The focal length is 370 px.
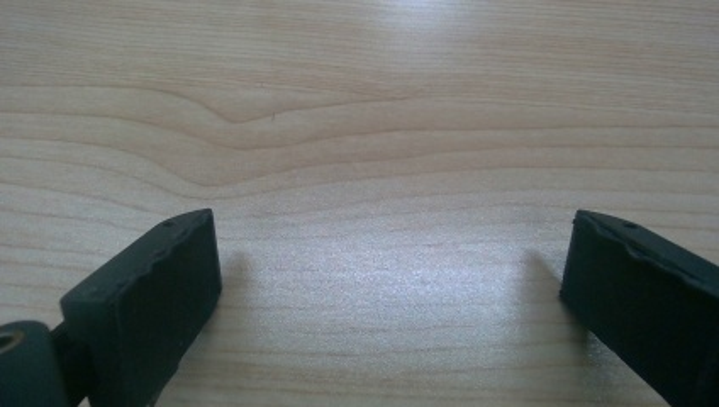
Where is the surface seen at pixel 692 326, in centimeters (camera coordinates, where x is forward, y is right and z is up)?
(5.8, 5.3, -2.0)

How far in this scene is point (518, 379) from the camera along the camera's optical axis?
89 mm

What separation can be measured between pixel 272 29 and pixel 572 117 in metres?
0.115

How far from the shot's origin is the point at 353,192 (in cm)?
11.1

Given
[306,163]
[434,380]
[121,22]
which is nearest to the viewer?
[434,380]

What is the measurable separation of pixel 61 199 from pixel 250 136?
0.192 ft

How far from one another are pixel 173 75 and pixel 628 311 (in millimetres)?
150

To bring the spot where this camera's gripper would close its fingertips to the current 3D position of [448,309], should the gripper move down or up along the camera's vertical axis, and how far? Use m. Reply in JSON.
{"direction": "down", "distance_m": 0.021}

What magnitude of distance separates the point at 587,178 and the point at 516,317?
51 millimetres

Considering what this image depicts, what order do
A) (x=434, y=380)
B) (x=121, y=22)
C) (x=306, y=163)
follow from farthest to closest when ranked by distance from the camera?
(x=121, y=22) → (x=306, y=163) → (x=434, y=380)

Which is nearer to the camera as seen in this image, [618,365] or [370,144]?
[618,365]

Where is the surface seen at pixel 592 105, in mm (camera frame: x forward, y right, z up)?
(126, 80, 33)

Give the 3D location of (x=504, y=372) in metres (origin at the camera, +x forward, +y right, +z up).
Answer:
(0.090, 0.036, -0.041)

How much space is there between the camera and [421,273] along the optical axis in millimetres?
100

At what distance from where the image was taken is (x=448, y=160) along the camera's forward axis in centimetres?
11.6

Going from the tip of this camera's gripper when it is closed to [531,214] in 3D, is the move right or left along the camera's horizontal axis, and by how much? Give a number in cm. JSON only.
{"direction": "right", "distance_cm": 4.2}

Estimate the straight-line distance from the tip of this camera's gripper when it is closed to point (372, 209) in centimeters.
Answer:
0.8

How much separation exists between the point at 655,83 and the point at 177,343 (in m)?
0.168

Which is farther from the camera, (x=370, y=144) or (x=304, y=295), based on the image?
(x=370, y=144)

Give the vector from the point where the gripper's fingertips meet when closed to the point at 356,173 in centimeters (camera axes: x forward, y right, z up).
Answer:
(0.2, -0.9, 1.6)

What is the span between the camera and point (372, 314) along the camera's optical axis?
9.5 centimetres

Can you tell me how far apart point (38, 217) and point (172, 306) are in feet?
0.241

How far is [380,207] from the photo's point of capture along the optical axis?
109mm

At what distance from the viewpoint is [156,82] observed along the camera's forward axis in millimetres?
131

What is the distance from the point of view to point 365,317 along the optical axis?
0.095m

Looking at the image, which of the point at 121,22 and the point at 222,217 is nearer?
the point at 222,217

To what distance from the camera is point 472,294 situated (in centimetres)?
9.8
